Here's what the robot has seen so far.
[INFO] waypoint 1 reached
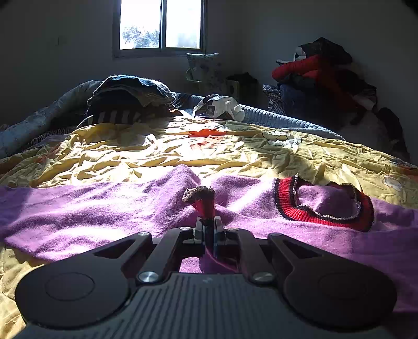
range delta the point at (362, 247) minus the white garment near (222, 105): -51.4 cm
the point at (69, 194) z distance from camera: 23.6 cm
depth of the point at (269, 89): 128.1 cm
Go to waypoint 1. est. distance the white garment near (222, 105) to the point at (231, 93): 155.4 cm
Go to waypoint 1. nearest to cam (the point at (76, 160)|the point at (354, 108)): the point at (76, 160)
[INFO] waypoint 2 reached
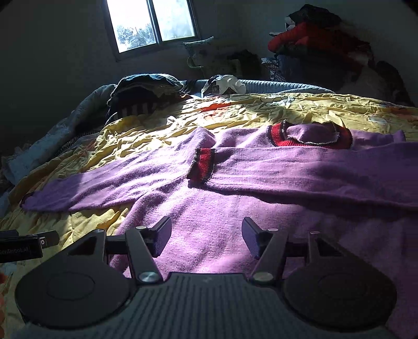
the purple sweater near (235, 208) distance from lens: 21.3 cm
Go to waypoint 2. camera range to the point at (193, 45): 181.4 cm
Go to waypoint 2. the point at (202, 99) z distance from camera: 66.1 cm
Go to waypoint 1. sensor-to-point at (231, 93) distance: 204.1 cm
